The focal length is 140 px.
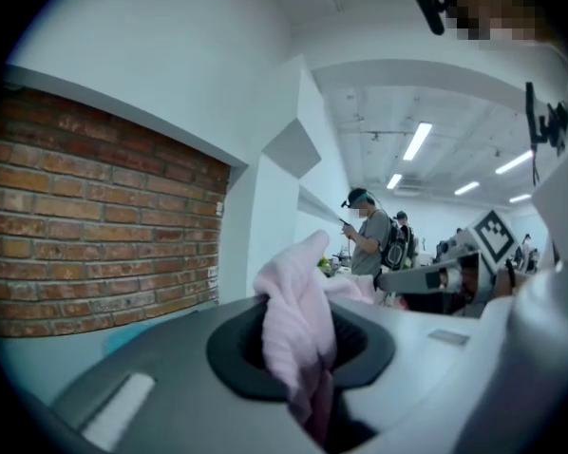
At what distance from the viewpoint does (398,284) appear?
0.140m

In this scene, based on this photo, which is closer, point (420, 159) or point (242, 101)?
point (242, 101)

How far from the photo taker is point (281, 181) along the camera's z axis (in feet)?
2.467

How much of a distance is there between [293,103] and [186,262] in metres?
0.826

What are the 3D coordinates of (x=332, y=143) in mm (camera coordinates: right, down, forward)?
(803, -1386, 2087)

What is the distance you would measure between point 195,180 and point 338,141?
2946 mm

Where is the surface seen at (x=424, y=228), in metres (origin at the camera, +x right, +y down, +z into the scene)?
(4.273, 0.088, 3.267)

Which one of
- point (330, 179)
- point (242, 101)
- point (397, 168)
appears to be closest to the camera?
point (242, 101)

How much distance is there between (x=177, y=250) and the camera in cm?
49.8

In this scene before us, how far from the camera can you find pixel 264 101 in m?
0.584

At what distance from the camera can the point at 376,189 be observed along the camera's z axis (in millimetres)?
4044

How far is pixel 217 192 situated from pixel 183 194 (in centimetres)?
16.7

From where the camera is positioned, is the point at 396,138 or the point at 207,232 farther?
the point at 396,138

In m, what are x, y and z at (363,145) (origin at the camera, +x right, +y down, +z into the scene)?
(1.731, -1.790, 2.611)

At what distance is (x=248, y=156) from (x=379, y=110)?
2440mm

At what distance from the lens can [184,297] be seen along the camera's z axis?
20.64 inches

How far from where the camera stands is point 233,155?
20.75 inches

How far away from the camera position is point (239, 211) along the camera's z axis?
24.64 inches

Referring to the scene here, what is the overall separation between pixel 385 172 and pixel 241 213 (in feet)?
15.193

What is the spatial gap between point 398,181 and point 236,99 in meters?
4.968

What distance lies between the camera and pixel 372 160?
3.125m

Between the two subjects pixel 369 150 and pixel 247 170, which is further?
pixel 369 150

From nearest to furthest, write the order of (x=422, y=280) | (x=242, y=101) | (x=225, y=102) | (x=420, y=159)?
(x=422, y=280) → (x=225, y=102) → (x=242, y=101) → (x=420, y=159)
